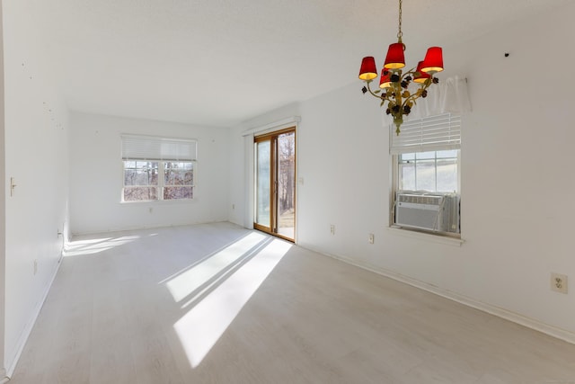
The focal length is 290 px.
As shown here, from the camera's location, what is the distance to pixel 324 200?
14.7ft

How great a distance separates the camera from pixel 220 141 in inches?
292

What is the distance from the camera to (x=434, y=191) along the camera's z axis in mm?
3131

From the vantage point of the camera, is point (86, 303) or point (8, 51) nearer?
point (8, 51)

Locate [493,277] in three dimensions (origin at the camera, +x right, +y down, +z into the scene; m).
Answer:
(1.84, 0.76, 2.59)

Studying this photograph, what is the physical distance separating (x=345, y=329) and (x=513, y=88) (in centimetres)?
243

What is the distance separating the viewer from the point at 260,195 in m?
6.36

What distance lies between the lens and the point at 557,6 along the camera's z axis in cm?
218

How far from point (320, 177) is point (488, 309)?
2.67 m

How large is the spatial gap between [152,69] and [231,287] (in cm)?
270

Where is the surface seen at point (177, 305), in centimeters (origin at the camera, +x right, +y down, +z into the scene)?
(-102, 105, 270)

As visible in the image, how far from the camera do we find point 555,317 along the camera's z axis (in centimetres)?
224

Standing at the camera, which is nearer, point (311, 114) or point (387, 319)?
point (387, 319)

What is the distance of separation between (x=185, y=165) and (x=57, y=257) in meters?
3.58

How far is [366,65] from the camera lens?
1.92 metres

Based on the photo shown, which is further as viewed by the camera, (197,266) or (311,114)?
(311,114)

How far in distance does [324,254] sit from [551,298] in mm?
2624

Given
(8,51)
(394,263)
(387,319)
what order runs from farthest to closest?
(394,263)
(387,319)
(8,51)

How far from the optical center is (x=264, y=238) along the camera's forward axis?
550 centimetres

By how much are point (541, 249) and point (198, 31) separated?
3383mm

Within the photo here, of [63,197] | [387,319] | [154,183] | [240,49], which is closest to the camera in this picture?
[387,319]

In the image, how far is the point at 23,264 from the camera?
2119 mm

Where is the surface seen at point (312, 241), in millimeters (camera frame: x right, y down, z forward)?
(403, 805, 4730)
